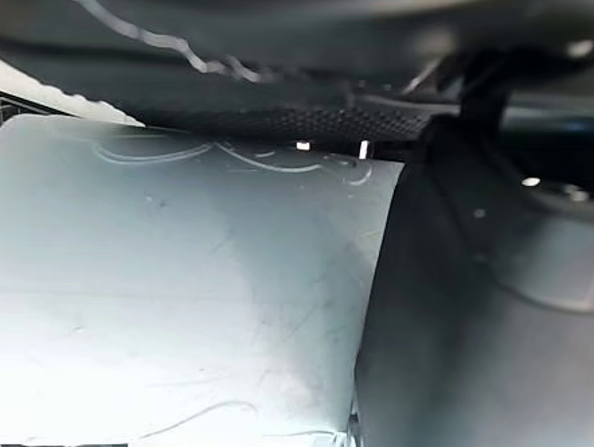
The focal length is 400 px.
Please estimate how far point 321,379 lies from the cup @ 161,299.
4 centimetres
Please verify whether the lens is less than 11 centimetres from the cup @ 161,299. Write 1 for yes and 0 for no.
1
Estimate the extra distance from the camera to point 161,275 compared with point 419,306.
2 centimetres
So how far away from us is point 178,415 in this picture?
8 centimetres
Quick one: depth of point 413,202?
6 centimetres
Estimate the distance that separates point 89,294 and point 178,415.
3 centimetres
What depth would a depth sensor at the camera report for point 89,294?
8 centimetres
